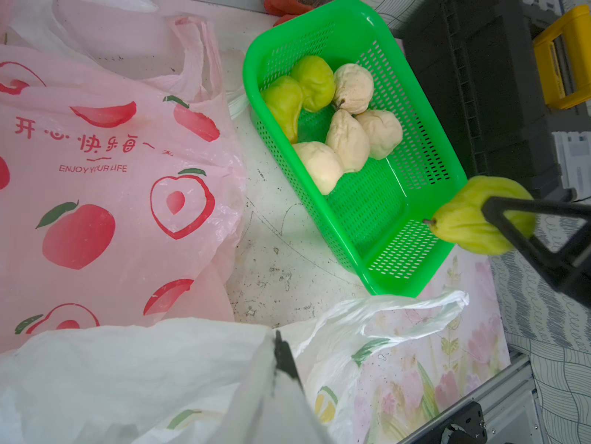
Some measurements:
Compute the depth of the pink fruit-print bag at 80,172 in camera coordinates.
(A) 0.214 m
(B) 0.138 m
A
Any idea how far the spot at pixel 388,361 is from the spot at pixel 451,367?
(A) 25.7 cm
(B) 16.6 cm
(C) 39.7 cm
B
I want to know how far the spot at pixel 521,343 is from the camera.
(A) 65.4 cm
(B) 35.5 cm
A
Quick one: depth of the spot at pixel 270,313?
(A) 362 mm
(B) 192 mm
A
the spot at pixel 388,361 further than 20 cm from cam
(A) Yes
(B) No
A
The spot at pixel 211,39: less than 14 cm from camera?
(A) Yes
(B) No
B
